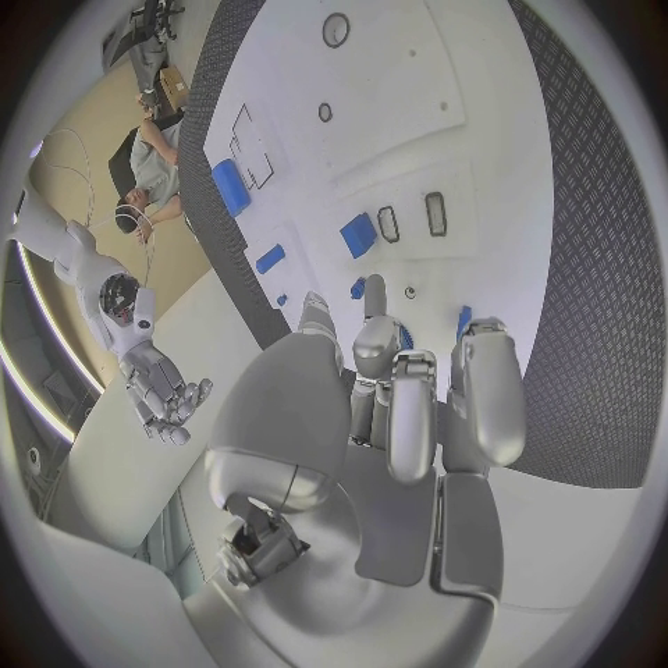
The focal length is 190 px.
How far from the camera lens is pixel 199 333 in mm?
1161

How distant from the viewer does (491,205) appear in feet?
0.27

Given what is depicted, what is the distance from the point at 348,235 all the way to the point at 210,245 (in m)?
0.50

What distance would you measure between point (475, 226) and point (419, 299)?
0.07m

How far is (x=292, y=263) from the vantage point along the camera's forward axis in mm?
231

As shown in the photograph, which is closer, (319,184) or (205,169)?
(319,184)

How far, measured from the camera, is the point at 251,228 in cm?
26.5

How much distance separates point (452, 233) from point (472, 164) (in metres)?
0.04

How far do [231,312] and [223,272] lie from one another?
38.29 inches

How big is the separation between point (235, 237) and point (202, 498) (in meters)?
1.58

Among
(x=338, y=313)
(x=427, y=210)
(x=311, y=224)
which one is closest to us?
(x=427, y=210)

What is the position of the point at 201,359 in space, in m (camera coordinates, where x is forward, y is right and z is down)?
(1.179, -1.000, 0.139)

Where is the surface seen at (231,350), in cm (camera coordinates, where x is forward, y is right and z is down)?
(135.4, -82.6, 8.6)

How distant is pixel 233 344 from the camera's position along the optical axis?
1.36m

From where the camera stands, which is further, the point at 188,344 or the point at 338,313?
the point at 188,344

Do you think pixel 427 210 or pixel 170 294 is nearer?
pixel 427 210

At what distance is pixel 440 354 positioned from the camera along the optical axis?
0.589ft

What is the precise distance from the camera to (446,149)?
0.262 ft

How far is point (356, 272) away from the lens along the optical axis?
18.8 centimetres

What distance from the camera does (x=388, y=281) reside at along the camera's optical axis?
0.17 m

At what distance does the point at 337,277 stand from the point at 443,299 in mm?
117

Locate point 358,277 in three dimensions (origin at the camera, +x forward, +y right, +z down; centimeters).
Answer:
(19.3, 2.3, -5.0)

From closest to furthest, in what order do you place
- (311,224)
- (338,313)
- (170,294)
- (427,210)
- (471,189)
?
(471,189) < (427,210) < (311,224) < (338,313) < (170,294)
